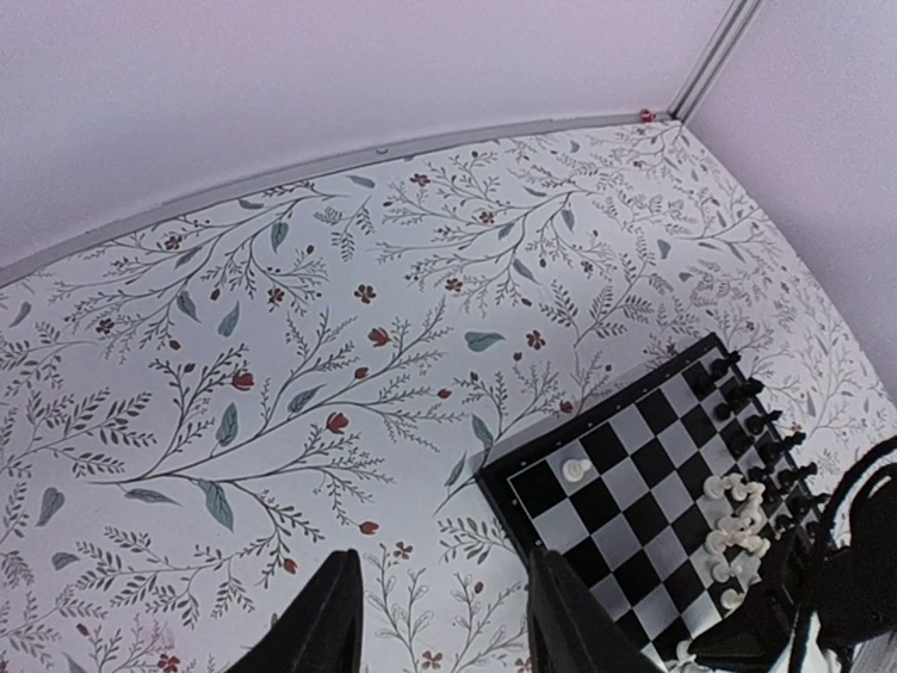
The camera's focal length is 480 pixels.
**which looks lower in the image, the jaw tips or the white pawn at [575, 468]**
The jaw tips

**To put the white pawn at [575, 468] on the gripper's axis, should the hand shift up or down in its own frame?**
down

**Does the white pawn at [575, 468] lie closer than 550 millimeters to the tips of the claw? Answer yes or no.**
Yes

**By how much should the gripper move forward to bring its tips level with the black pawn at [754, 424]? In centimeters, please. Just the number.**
23.2

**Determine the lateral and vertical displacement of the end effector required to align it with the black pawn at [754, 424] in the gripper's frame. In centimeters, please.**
27.9 right, 14.7 down

